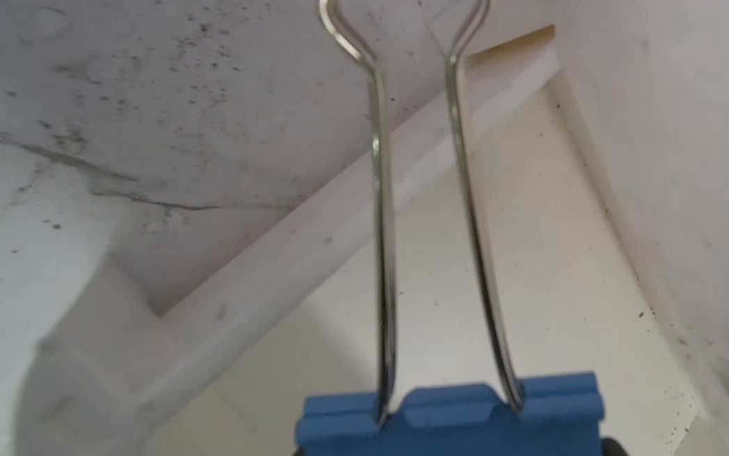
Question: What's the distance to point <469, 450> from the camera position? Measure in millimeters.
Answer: 85 mm

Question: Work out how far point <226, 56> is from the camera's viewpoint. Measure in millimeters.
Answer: 155 mm

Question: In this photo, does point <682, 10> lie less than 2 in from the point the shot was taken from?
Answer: No

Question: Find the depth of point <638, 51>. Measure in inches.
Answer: 3.3 in

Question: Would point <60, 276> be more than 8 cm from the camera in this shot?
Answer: Yes

